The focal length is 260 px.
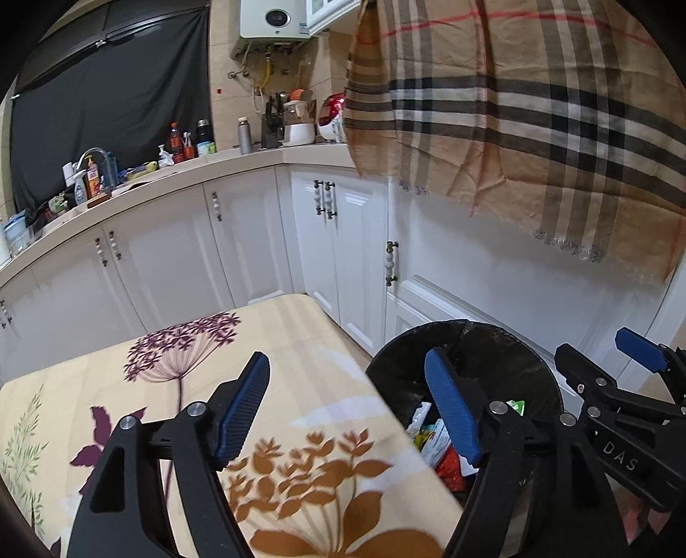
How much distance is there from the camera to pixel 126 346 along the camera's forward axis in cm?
25.9

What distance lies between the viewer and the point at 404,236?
0.582 metres

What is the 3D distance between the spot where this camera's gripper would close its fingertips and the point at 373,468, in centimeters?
9.6

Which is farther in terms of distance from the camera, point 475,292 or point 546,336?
point 475,292

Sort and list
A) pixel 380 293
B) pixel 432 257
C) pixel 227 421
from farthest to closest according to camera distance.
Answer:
pixel 380 293, pixel 432 257, pixel 227 421

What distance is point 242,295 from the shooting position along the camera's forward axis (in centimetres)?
112.2

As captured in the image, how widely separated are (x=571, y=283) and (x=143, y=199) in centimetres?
116.4

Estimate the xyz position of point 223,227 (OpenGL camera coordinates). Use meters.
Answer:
(-0.486, 0.239, -0.933)

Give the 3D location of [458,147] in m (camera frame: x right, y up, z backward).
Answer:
(0.163, 0.205, -0.319)

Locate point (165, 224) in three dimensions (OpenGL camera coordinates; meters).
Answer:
(-0.673, 0.237, -0.788)

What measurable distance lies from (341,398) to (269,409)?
0.204 ft

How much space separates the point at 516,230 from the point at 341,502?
1.377ft

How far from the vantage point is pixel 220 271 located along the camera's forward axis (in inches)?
39.73

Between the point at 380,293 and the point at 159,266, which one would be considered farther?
the point at 159,266

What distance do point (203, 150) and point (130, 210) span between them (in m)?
0.722

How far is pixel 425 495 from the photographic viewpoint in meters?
0.130

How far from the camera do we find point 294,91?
1.193 meters

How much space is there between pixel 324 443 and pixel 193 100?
66.05 inches

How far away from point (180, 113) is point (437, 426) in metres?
1.724

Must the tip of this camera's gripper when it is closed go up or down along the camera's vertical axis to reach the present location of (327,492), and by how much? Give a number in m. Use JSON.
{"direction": "down", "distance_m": 0.104}

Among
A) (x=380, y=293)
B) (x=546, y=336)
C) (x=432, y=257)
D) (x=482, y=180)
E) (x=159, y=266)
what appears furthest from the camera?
(x=159, y=266)

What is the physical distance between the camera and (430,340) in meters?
0.392

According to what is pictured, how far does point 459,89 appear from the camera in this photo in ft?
0.891

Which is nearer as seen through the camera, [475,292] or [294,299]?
[294,299]

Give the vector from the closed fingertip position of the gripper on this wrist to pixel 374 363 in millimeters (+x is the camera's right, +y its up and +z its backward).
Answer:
(36, -65, -206)

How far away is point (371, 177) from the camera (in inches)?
23.63

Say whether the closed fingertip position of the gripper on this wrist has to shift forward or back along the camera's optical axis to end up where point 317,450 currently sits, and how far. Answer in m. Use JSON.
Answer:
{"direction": "forward", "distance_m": 0.036}
